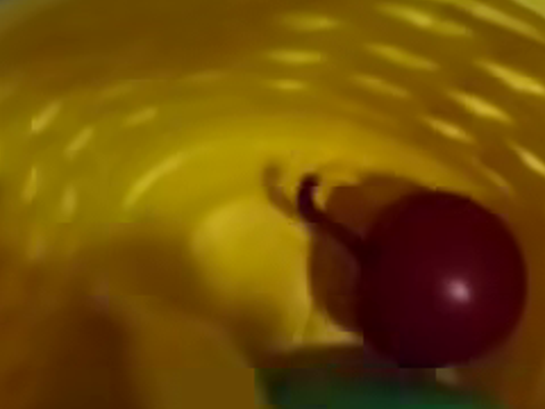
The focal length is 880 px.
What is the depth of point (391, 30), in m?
0.19
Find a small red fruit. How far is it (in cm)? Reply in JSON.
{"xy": [443, 276], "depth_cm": 23.6}
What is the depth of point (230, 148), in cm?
25.2
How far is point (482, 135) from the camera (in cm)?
21.9
